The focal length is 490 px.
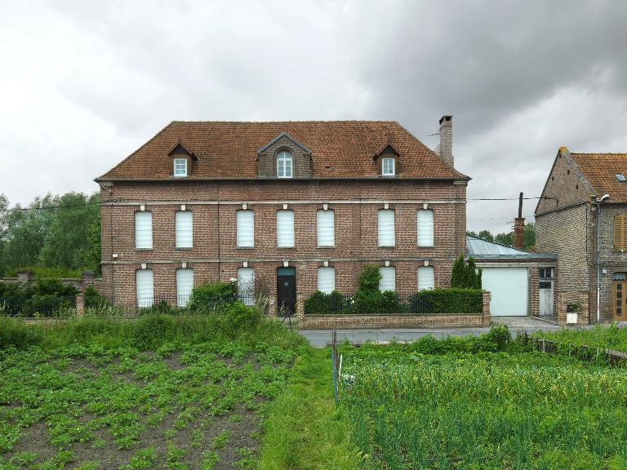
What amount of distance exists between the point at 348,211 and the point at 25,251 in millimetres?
53180

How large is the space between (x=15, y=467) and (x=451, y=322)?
1853cm

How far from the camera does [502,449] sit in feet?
21.0

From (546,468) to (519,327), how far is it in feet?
58.3

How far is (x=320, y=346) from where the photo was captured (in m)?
16.7

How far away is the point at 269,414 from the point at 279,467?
2.15 meters

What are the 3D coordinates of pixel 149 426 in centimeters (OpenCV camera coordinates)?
(-278, 325, 824)

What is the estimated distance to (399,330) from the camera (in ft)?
69.1

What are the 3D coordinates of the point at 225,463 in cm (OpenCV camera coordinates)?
(-122, 320, 677)

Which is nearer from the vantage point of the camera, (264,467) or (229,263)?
(264,467)

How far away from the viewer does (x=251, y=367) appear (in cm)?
1186

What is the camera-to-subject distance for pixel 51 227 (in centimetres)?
5950

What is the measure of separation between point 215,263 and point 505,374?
18441 mm

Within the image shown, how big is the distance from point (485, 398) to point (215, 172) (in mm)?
19826

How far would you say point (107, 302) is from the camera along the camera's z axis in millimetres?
22719

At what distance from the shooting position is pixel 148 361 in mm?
12719

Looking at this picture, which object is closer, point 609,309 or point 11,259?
point 609,309

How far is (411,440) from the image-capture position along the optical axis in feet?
20.3

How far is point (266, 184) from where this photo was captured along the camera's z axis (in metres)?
25.6

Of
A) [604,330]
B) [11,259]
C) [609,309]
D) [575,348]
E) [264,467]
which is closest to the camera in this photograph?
[264,467]

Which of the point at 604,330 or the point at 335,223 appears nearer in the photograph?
the point at 604,330

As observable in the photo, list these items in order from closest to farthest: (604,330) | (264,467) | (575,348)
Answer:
1. (264,467)
2. (575,348)
3. (604,330)

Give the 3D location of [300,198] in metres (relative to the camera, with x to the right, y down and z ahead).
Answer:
(-0.67, -1.92, 25.69)
